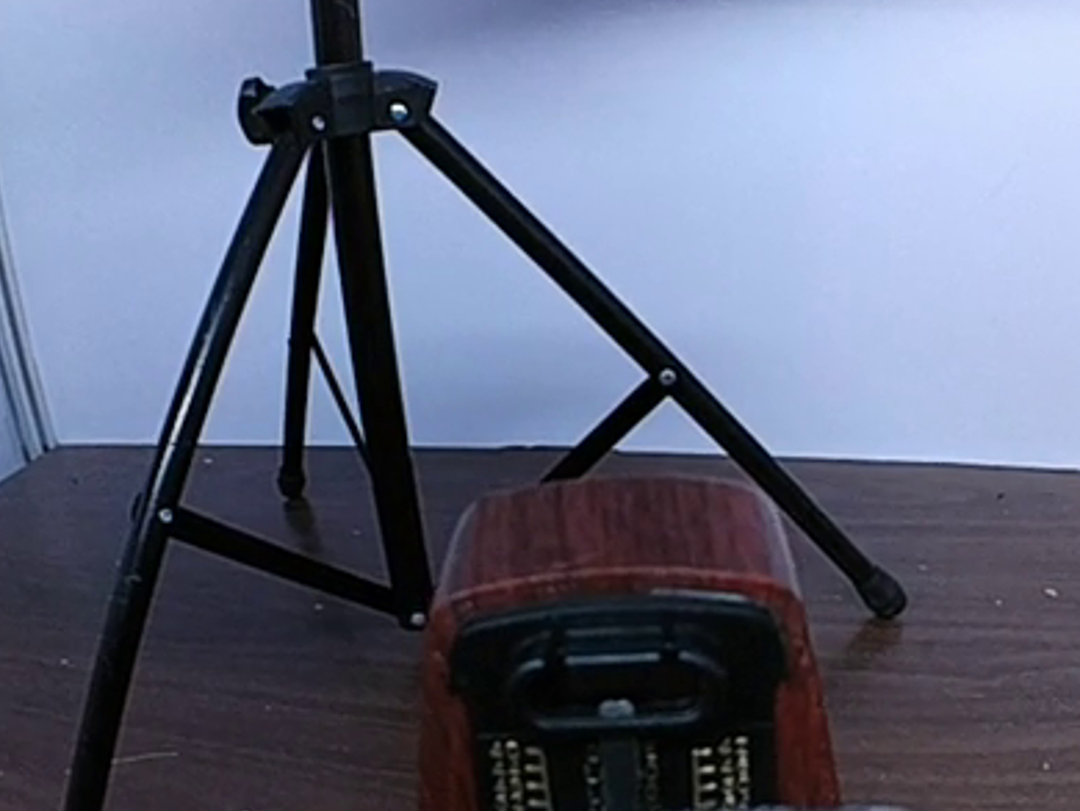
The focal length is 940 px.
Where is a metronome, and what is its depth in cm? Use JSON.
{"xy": [624, 602], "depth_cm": 8.9}
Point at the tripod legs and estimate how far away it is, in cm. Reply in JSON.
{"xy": [139, 571], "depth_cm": 27.6}
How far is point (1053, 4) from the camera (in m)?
0.466
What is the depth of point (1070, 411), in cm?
57.0
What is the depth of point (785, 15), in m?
0.504
